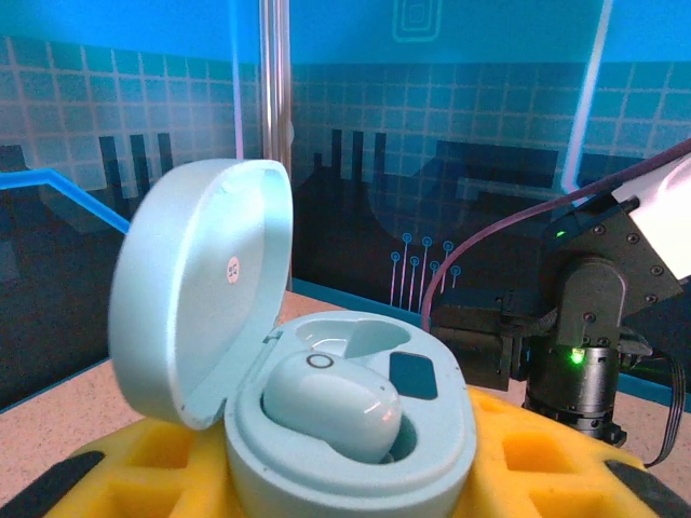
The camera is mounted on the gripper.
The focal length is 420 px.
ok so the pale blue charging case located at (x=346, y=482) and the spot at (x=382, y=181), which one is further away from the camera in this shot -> It's the spot at (x=382, y=181).
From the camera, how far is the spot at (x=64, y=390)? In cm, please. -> Its depth is about 52.0 cm.
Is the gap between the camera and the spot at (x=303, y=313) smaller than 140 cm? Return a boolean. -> true
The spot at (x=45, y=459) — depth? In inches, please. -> 16.6 in, roughly.
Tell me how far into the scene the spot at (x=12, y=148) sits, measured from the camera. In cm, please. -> Estimated at 46.0 cm.
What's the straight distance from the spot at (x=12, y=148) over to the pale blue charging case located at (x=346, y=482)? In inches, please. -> About 22.5 in.
